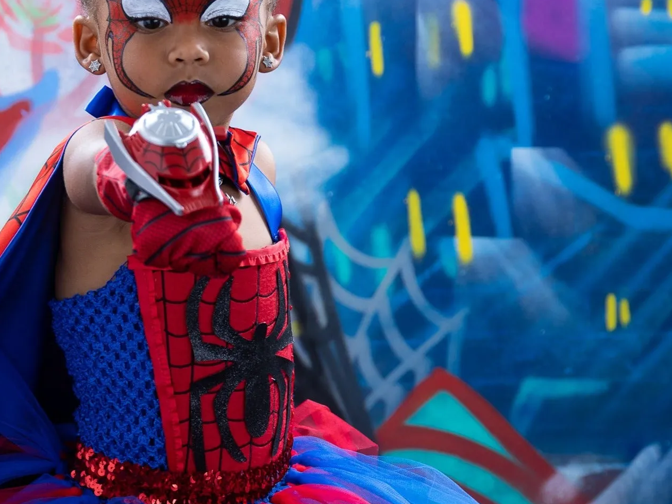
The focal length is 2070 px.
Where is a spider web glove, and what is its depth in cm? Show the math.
Location: (170, 228)
Edge pixels: (95, 181), (241, 263)
Size in the image = √((241 - 95)² + (263 - 181)²) = 167 px
True size ≈ 11.1 cm
Depth = focal length · true size / size in the image = 2070 · 11.1 / 167 = 137.6 cm
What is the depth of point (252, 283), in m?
1.588
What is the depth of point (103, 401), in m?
1.612
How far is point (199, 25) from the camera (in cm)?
151.6
